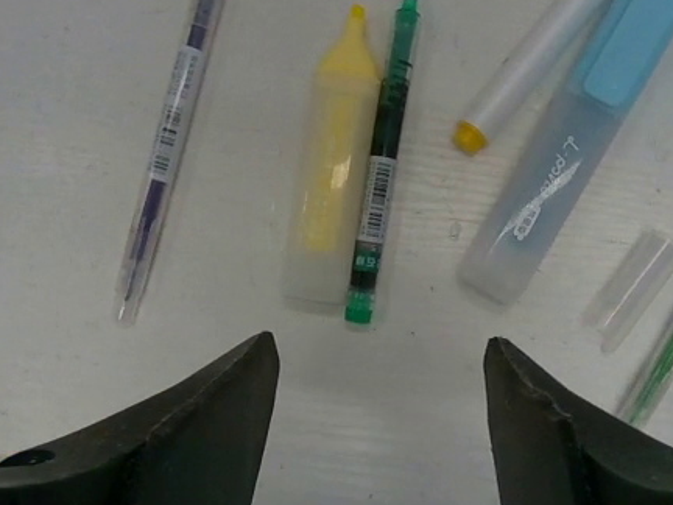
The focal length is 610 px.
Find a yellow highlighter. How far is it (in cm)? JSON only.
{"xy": [348, 74], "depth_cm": 20.7}
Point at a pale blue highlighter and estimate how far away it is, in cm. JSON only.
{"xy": [583, 119], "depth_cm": 20.2}
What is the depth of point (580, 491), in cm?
7.2
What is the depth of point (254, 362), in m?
0.127
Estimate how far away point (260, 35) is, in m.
0.220
